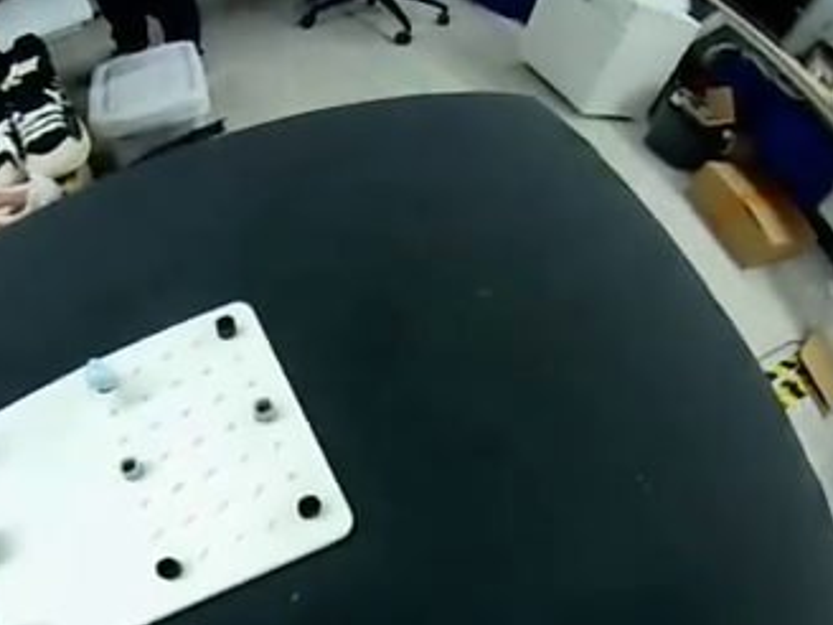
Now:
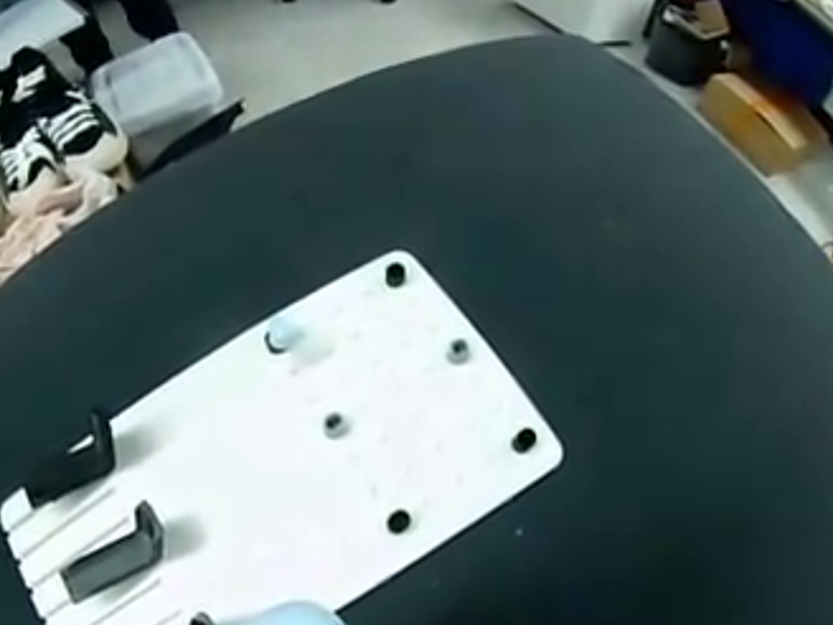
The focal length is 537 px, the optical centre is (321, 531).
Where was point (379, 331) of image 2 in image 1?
[198, 381]
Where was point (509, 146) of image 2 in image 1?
[398, 204]
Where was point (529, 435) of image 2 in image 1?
[314, 502]
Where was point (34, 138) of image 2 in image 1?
[4, 131]
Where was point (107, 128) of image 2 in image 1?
[73, 132]
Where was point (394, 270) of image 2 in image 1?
[224, 322]
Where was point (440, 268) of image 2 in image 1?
[277, 323]
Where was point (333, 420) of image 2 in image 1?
[129, 464]
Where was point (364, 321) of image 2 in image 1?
[187, 370]
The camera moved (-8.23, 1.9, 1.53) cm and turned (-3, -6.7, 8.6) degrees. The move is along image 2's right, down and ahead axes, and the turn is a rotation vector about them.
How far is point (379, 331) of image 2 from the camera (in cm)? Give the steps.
Match in image 1: (198, 381)
Lens distortion: too large to triangulate
Depth by eye ~ 28.4 cm
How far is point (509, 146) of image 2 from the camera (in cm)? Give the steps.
Match in image 1: (398, 204)
Lens distortion: too large to triangulate
Depth by eye ~ 30.7 cm
